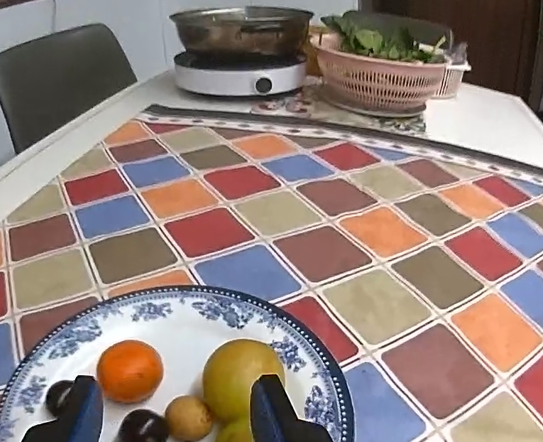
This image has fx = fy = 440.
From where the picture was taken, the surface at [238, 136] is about 24 inches away.
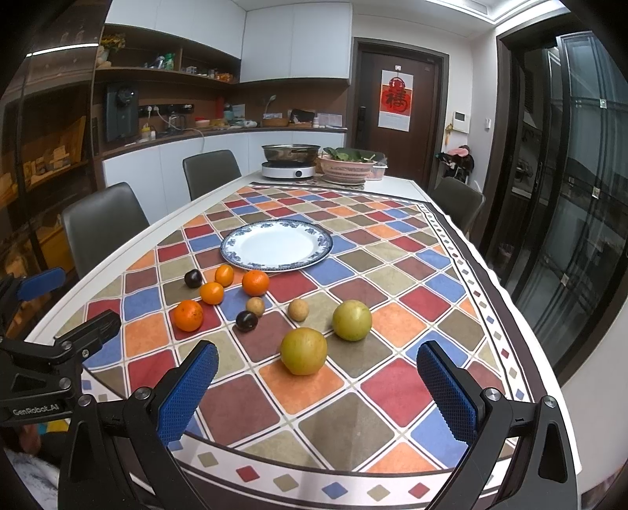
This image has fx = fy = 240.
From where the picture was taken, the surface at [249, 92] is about 75 inches away.
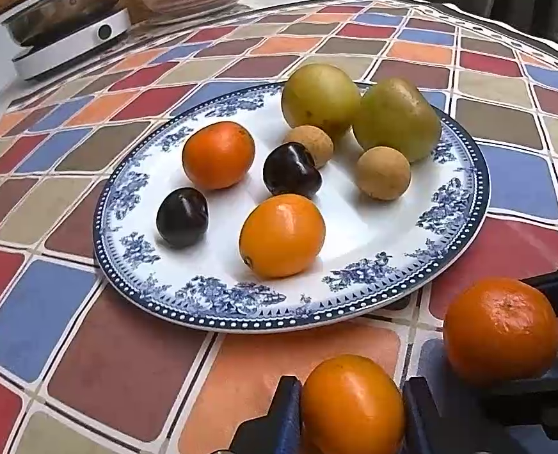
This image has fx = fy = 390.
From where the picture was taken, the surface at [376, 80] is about 12 inches away.
